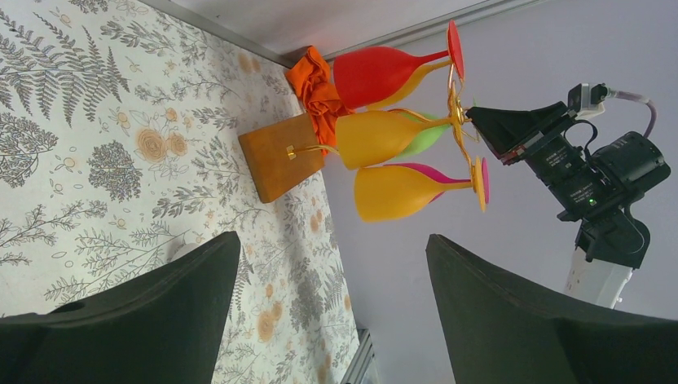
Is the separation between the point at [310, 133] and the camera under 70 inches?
yes
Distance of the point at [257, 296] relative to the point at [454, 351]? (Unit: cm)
It comes to 46.8 centimeters.
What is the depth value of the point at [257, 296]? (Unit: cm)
Looks like 53.9 centimeters.
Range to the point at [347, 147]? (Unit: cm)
It's roughly 52.3 centimeters from the lens.
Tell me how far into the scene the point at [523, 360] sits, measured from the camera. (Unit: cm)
It's roughly 7.3 centimeters from the lens.
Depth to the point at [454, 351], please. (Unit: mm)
Somewhere near 115 millimeters.
